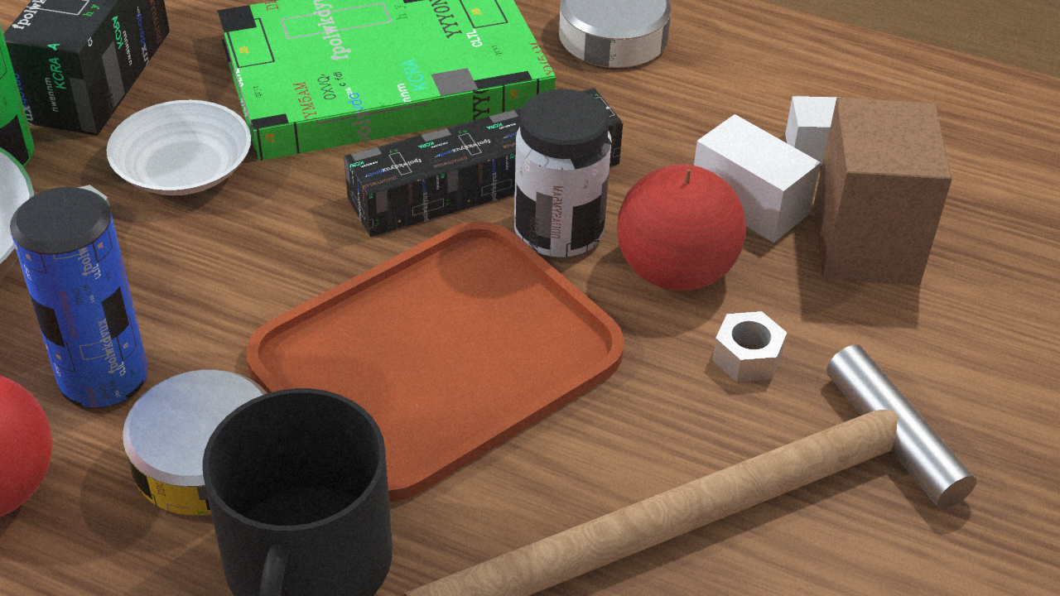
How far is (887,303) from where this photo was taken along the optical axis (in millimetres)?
947

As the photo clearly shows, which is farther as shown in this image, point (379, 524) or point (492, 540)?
point (492, 540)

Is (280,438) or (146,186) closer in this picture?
(280,438)

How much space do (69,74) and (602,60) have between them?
0.39 metres

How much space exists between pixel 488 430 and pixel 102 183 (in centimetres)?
35.1

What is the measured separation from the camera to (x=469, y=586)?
0.76m

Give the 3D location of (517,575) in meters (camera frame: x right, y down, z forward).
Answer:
(-0.007, 0.145, 0.765)

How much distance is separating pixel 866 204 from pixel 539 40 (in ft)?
1.10

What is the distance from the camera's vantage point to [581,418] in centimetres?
87.2

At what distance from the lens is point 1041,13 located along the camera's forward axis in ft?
8.19

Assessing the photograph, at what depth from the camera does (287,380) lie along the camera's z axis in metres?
0.88

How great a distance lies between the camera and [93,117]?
1.03 m

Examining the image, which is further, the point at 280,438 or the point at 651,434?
the point at 651,434

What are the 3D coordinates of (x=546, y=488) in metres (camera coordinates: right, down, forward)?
(0.009, 0.109, 0.835)

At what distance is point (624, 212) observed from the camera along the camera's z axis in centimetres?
92.2

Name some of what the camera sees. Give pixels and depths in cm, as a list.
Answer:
- can [80,295]: 79.9 cm
- box [880,190]: 90.4 cm

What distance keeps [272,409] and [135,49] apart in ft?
1.39

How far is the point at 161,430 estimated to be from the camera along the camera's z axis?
0.81 metres
